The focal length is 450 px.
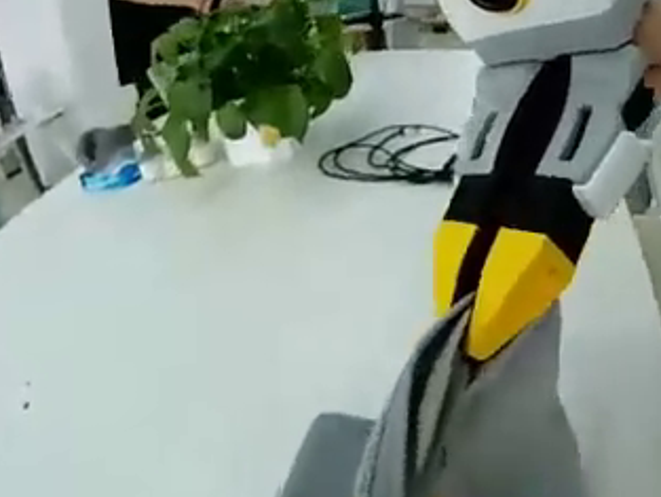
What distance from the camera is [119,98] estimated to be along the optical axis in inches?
112.45

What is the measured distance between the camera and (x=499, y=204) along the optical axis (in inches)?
6.57

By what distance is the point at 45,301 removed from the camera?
20.88 inches

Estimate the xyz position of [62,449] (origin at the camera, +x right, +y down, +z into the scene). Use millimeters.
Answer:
(-251, 166, 322)

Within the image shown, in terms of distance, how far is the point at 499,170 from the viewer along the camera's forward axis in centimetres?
16.9

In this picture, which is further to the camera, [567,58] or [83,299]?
[83,299]

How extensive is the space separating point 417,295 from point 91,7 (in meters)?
3.274

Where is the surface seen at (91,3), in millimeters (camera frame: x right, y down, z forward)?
(-1735, -1758, 2484)

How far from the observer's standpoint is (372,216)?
1.825ft

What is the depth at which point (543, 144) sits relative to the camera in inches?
6.60

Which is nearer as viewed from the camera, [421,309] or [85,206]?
[421,309]

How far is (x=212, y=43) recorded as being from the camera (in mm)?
607

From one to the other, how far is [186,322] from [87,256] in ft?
0.937

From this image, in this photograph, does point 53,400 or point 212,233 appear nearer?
point 53,400

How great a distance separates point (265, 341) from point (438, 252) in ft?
0.846

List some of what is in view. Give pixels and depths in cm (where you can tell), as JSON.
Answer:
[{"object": "white table", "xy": [58, 366], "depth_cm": 41.5}, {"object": "grey towel", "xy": [507, 430]}, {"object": "potted plant", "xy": [239, 66], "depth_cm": 60.5}]

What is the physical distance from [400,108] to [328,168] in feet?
1.081

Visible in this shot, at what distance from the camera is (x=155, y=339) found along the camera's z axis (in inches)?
16.74
